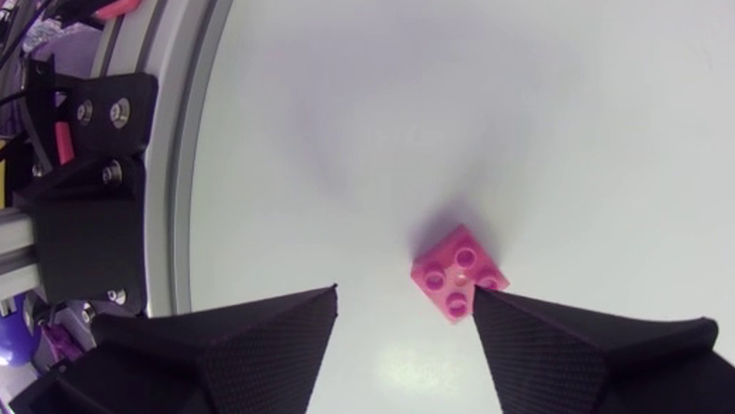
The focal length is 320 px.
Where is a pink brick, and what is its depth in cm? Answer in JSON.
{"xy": [459, 272], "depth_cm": 14.1}
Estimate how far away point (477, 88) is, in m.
0.145
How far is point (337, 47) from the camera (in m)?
0.143
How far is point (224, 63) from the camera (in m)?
0.144
